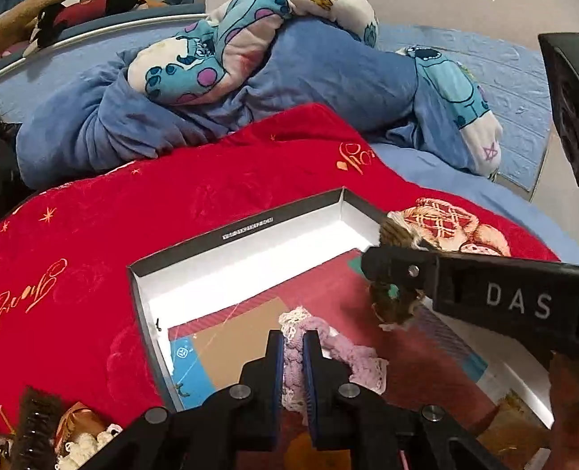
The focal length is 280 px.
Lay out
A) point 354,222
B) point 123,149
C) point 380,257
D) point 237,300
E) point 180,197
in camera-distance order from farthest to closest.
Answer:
point 123,149 > point 180,197 > point 354,222 > point 237,300 > point 380,257

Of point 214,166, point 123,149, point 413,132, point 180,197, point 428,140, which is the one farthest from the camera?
point 413,132

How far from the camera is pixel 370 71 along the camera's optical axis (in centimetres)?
43.8

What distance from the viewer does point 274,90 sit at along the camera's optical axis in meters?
0.46

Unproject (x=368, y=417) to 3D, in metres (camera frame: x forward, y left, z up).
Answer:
(0.058, -0.021, -0.048)

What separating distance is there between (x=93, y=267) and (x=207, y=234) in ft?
0.48

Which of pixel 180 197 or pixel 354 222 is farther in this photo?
pixel 180 197

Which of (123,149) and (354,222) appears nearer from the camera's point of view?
(354,222)

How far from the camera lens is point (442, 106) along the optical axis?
466 millimetres

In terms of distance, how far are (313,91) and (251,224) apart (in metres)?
0.34

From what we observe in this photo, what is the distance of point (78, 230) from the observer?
0.927 feet

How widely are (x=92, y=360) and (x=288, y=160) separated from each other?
340 millimetres

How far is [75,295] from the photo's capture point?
7.90 inches

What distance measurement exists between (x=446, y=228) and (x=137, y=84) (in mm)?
556

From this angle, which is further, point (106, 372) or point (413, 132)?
point (413, 132)

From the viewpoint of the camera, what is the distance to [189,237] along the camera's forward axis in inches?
10.79

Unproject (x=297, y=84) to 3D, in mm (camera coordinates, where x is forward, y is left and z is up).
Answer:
(446, -14, 277)

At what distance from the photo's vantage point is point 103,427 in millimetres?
93

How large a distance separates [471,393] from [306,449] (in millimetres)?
116

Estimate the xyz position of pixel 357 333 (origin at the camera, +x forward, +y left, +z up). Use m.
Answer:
(0.171, -0.046, -0.066)

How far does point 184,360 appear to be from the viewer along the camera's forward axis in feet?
0.49

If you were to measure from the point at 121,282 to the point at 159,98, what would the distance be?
15.22 inches

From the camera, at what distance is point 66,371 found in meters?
0.14
